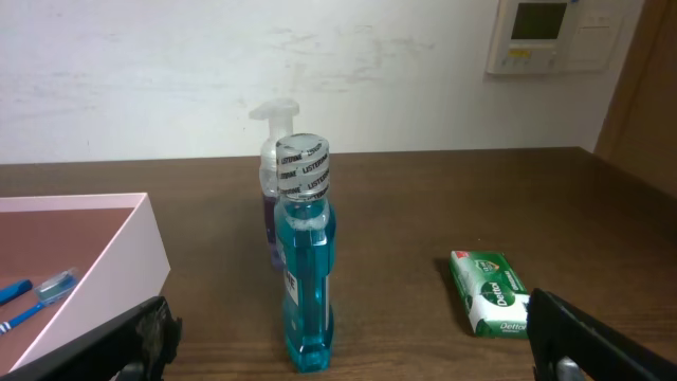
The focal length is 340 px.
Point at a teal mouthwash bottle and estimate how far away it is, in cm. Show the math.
Position in the image: (304, 211)
Endpoints: (279, 252), (333, 252)
Size in the image = 333 - 279 = 54 px
True size ~ 3.4 cm
Distance = focal length * true size / size in the image = 340 * 3.4 / 54 = 21.4 cm
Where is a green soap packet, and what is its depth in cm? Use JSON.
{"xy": [492, 290], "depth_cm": 29.4}
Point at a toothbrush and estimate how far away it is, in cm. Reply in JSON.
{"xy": [55, 290], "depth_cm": 31.6}
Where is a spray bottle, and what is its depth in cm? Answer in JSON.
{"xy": [278, 110], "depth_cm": 58.5}
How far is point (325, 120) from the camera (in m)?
0.612
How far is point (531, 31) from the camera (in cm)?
57.1
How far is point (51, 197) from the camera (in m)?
0.307
